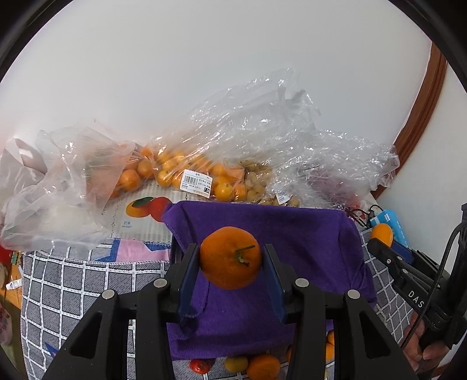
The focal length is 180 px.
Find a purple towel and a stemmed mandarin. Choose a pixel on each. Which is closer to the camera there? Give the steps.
Purple towel: pixel (292, 234), depth ≈ 29.6 cm
Stemmed mandarin: pixel (231, 257), depth ≈ 9.7 cm
Compare the depths: 9.7 < 29.6
Closer to the camera: stemmed mandarin
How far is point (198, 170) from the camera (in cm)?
29.8
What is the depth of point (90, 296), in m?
0.162
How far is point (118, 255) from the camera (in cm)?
21.3
